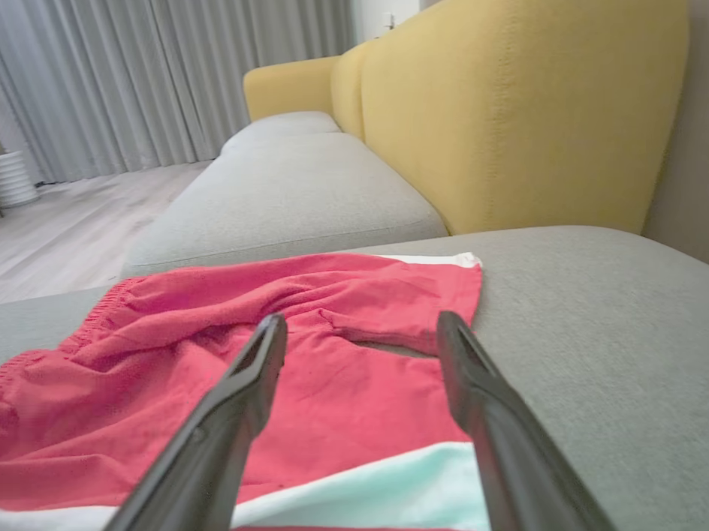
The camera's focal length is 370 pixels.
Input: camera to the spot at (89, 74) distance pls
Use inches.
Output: 122.5 inches
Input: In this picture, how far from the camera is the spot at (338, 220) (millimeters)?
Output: 617 millimeters
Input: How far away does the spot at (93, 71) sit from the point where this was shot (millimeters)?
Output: 3108 millimeters
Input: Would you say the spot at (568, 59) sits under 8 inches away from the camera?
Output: No
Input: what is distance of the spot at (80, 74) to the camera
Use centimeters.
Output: 309.8 centimeters
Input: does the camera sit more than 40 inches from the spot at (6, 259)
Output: Yes
